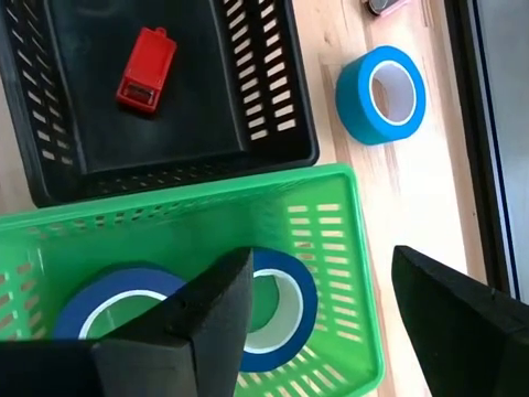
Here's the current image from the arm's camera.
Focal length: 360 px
The blue tape roll @ x=387, y=66: how wide?
Options: 37 millimetres | 13 millimetres | 22 millimetres | 64 millimetres
64 millimetres

I want to know how far the green bin @ x=21, y=258 is from the camera.
Options: 1048 millimetres | 534 millimetres | 272 millimetres | 139 millimetres
139 millimetres

What's the distance from my viewpoint to the blue tape roll @ x=387, y=66?
Options: 238 millimetres | 353 millimetres
238 millimetres

